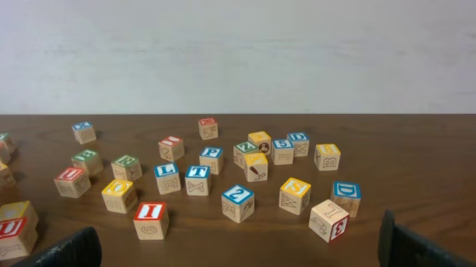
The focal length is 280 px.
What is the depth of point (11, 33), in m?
0.560
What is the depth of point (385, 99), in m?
0.601
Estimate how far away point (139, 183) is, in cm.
41.0
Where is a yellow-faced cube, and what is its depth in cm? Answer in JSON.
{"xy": [294, 200], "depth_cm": 34.0}
